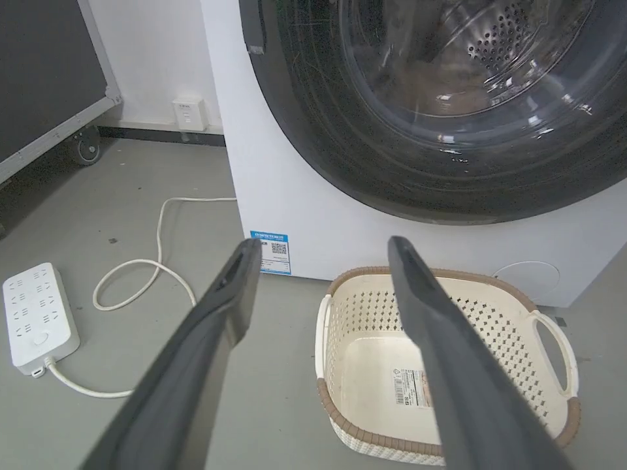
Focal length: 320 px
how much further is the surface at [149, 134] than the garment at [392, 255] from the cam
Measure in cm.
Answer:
I'd need a view that shows the garment, and this one doesn't.
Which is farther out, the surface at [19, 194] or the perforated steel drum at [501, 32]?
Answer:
The surface at [19, 194].
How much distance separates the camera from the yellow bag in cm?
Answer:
No yellow bag in view, so I can't say.
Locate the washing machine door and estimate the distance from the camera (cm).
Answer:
[371, 164], 41 cm
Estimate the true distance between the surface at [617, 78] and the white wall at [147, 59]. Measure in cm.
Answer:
113 cm.
